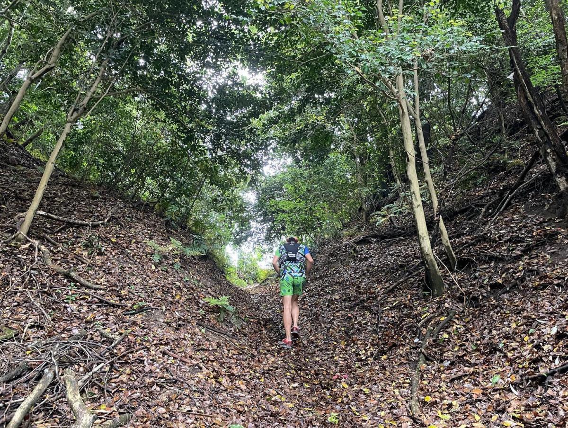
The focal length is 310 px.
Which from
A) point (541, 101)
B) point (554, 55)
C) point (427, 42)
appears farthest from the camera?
point (554, 55)

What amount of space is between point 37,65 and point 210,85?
4.13 m

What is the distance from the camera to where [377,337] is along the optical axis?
19.1 feet

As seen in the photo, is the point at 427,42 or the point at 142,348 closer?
the point at 142,348

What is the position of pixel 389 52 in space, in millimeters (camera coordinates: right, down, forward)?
(1719, -2627, 4996)

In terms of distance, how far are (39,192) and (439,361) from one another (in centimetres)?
733

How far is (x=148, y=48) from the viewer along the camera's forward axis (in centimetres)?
745

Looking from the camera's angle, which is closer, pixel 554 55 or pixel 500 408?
pixel 500 408

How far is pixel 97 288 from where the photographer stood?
16.7 feet

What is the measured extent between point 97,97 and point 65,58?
113cm

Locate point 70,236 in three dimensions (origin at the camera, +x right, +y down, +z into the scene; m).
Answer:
(-4.33, 0.46, 6.25)

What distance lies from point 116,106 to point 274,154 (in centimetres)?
654

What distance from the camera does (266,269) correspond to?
917 inches

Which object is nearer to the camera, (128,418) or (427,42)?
(128,418)

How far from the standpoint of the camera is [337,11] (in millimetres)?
5168

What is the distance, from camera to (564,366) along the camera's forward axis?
10.9 feet

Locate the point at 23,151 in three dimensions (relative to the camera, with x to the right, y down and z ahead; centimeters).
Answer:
(-824, -197, 972)

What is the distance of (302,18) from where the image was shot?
5328 mm

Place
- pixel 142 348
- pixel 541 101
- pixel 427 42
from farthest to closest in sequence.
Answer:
pixel 541 101, pixel 427 42, pixel 142 348

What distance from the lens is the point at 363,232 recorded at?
41.1 feet

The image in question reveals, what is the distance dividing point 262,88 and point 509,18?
6680mm

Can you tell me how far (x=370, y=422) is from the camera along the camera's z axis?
3.71 metres

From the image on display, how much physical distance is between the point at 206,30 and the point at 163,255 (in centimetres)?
583
